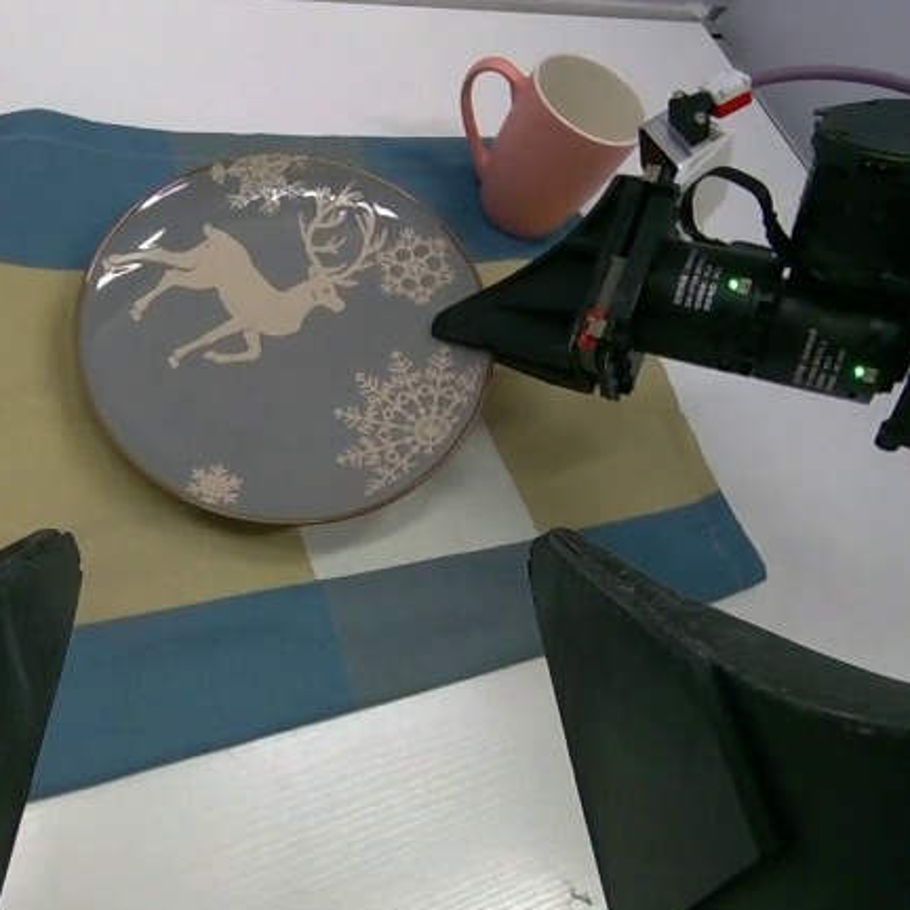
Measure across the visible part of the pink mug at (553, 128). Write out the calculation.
True size ≈ 10.5 cm
Endpoints: (551, 58), (556, 226)
Apparent size = √((556 - 551)² + (226 - 58)²) = 168 px
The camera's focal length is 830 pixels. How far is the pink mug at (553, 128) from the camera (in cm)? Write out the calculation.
Distance = focal length · true size / apparent size = 830 · 10.5 / 168 = 51.9 cm
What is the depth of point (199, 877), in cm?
33.7
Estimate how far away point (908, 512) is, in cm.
57.5
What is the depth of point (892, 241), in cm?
31.1
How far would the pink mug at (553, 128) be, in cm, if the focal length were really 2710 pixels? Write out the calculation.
Distance = focal length · true size / apparent size = 2710 · 10.5 / 168 = 169.4 cm
